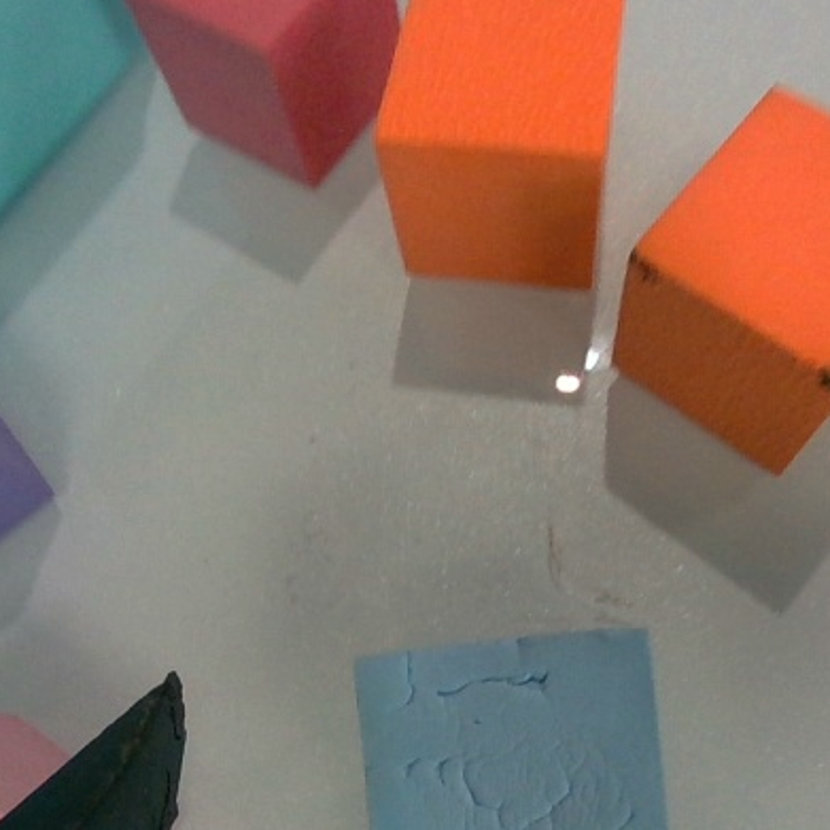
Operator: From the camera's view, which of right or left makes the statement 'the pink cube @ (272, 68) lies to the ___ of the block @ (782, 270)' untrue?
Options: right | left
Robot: right
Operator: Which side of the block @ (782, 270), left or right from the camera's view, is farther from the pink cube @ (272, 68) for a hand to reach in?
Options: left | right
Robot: right
